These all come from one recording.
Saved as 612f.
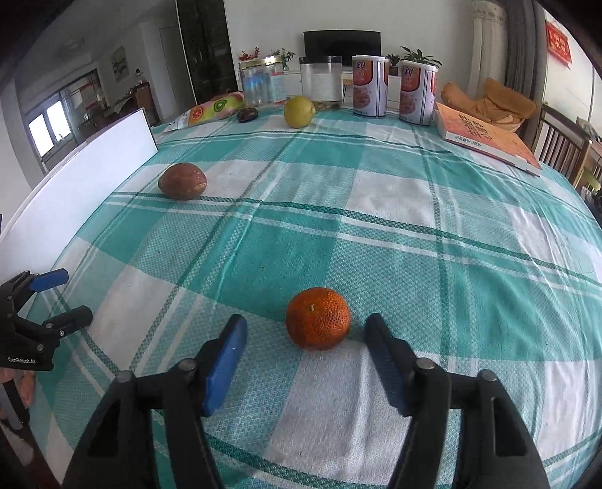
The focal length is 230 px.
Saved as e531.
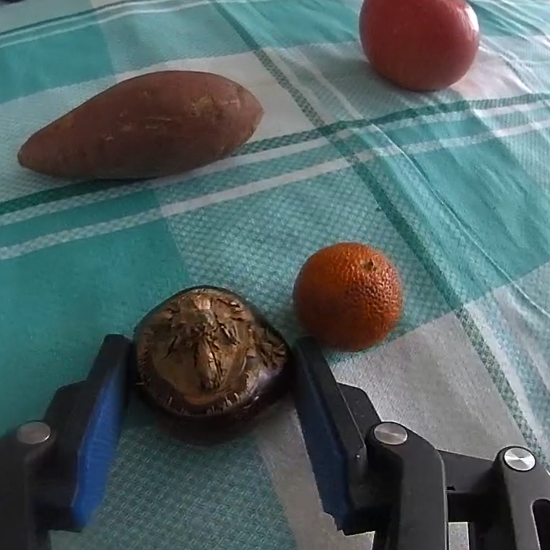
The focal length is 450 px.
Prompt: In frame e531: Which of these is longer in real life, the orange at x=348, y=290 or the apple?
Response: The apple

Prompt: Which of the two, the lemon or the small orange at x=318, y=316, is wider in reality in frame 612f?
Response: The lemon

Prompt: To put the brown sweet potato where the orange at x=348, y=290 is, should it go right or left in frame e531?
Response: Right

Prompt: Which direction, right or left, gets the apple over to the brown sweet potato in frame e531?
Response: Left

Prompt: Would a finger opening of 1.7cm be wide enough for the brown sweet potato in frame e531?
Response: No

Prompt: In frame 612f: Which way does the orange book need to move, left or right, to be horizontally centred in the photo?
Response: Left

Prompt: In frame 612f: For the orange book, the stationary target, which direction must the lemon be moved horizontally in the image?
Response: Right

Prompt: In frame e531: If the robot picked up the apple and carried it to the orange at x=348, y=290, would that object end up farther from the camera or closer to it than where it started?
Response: Closer

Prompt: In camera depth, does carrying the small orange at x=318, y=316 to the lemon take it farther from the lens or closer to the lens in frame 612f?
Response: Farther

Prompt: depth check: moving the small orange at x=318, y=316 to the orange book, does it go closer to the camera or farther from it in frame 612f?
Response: Farther

